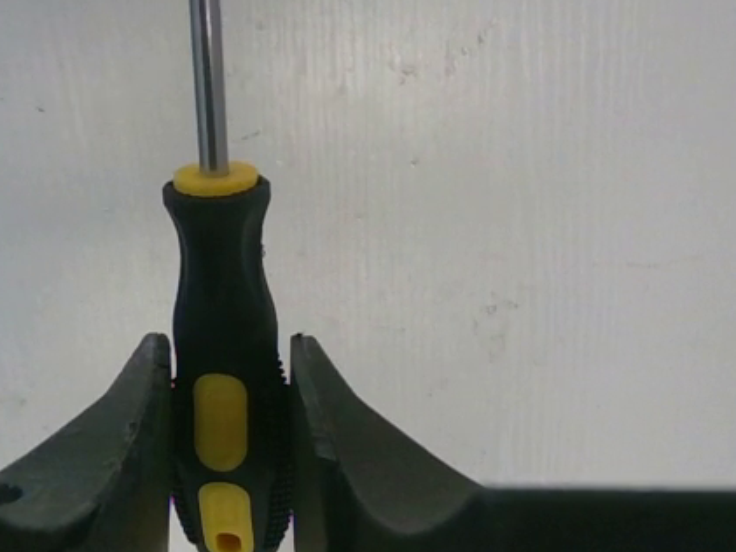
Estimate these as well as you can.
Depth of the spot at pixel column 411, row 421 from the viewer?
Roughly 36.2 cm from the viewpoint.
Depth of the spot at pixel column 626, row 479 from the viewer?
Roughly 39.9 cm from the viewpoint.
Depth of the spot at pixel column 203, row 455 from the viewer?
Roughly 13.1 cm from the viewpoint.
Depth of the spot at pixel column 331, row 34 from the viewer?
Roughly 28.8 cm from the viewpoint.
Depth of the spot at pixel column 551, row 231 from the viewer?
Roughly 33.8 cm from the viewpoint.
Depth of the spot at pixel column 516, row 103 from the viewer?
Roughly 31.3 cm from the viewpoint.
